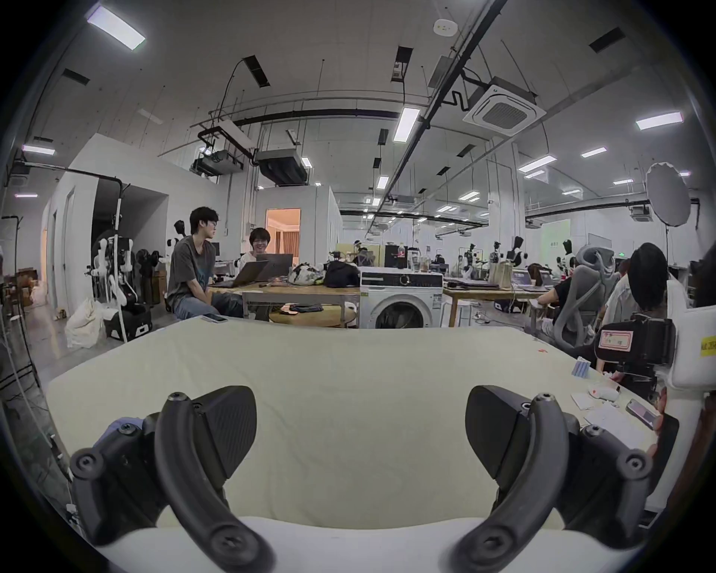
I want to know how far the spot at pixel <286, 207> is from the spot at pixel <377, 313>. (Unit: m)
Looks like 5.71 m.
The spot at pixel <286, 207> closer than 15 m to the lens?
Yes
Looking at this photo, what's the depth of the spot at pixel <377, 313> in m?
I'd say 1.44 m.
What distance separates the spot at pixel <517, 161> from the spot at pixel <366, 395> in m?
Around 8.18 m.
i need the depth for the spot at pixel <248, 269>
(Unit: m)
The spot at pixel <248, 269> sits about 1.27 m away.
